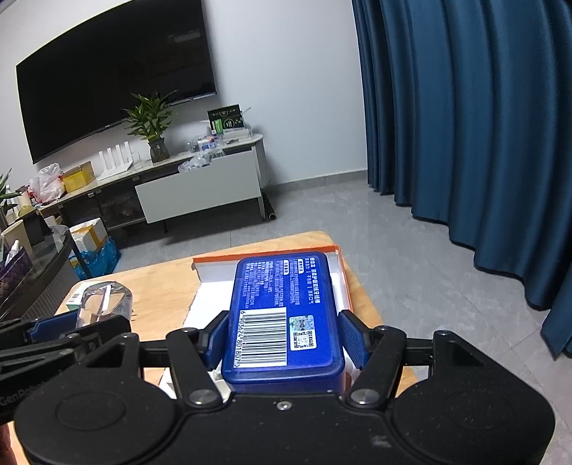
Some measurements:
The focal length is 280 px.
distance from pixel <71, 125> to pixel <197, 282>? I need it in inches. 65.6
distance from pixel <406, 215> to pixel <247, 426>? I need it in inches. 57.6
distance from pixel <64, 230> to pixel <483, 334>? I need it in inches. 52.7
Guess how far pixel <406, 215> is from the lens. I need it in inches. 53.4
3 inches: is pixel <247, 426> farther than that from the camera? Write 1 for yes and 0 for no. 0
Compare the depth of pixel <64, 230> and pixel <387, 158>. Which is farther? pixel <387, 158>
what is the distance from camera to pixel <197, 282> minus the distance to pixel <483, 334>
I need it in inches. -7.6
